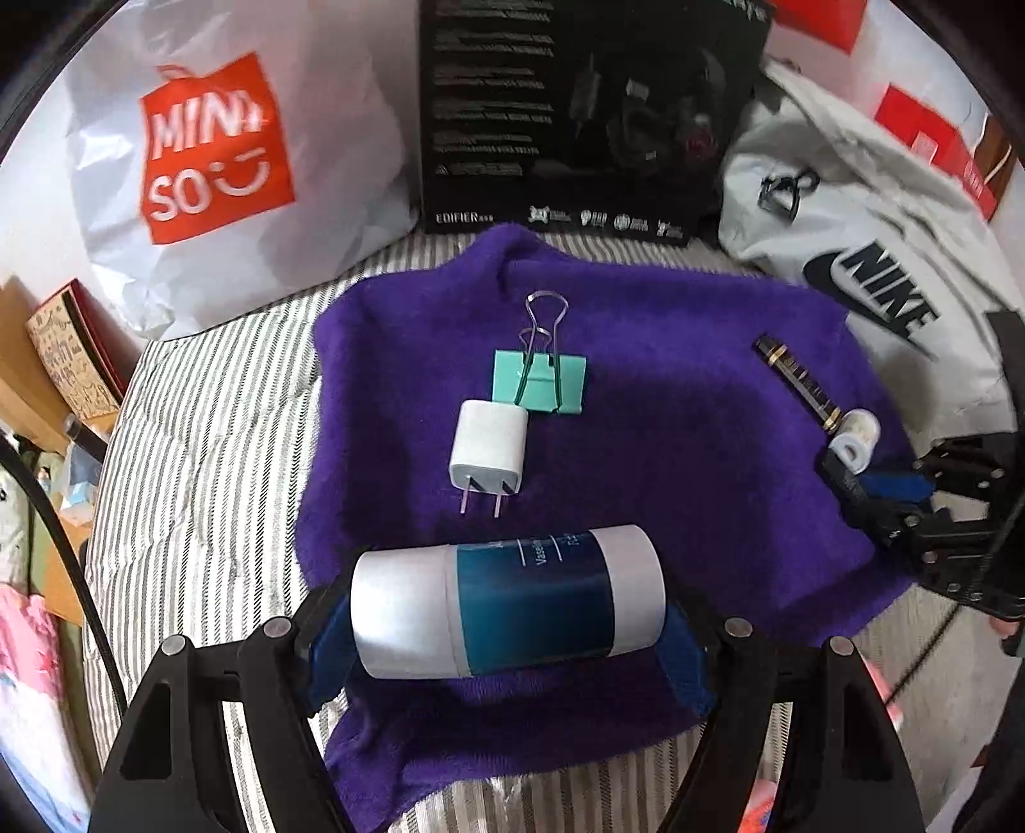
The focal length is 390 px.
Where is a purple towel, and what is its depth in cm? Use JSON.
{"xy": [673, 449], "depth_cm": 17.8}
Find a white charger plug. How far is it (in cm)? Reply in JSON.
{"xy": [489, 449], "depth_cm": 14.4}
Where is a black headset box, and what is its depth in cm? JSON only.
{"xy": [577, 109], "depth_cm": 17.0}
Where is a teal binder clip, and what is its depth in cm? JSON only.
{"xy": [542, 382], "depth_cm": 17.5}
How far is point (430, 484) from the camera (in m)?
0.16
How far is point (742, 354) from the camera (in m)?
0.21
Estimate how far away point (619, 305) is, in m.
0.20
